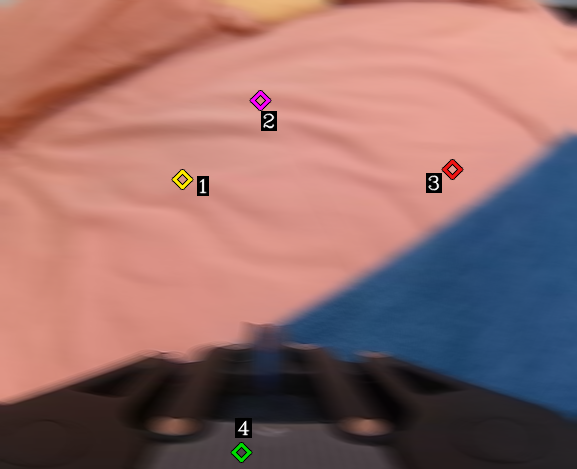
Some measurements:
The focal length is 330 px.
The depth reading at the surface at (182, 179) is 275 mm.
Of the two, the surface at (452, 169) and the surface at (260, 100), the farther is the surface at (260, 100).
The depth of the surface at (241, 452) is 51 mm.
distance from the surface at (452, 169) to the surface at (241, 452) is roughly 246 mm
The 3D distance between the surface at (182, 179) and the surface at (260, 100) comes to 128 mm.
